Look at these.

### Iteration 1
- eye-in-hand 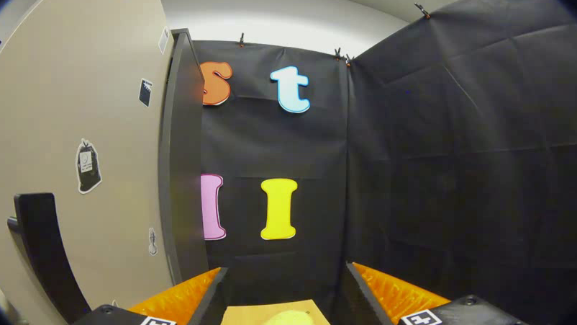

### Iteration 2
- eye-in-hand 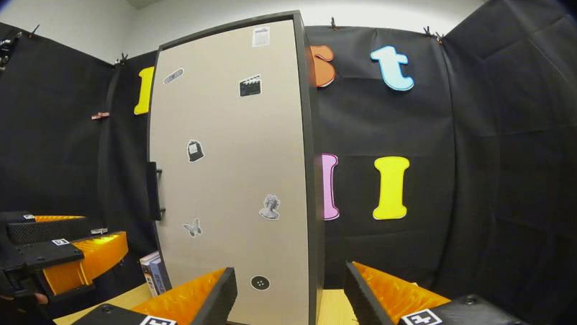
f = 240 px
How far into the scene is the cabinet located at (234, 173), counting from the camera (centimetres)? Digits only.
35.8
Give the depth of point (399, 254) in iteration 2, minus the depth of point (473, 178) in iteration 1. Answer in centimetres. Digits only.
35.0
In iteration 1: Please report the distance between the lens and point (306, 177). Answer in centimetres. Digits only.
86.8
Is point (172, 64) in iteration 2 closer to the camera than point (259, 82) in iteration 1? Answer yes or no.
Yes
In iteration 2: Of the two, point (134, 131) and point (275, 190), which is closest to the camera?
point (275, 190)
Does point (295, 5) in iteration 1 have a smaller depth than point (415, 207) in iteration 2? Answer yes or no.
No
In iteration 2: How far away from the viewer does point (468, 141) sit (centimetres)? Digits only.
65.0
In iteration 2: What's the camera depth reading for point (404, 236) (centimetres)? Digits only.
77.3
